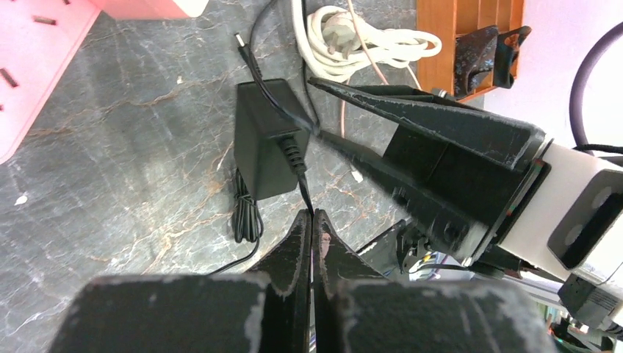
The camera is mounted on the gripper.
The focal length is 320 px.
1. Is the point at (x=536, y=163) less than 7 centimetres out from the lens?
No.
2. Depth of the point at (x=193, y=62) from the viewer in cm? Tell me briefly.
The point at (x=193, y=62) sits 21.0 centimetres from the camera.
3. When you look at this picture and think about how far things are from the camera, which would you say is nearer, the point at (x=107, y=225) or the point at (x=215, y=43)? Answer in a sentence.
Checking the point at (x=107, y=225) against the point at (x=215, y=43), the one with less depth is the point at (x=107, y=225).
